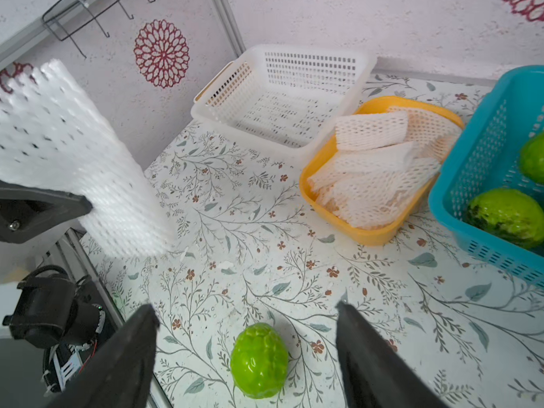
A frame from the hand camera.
Quick one: lateral offset from the jaws to the yellow tray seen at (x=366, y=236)?
right by 16.4 centimeters
if the hand moves 10 centimeters straight ahead, does it still fall short of the yellow tray
yep
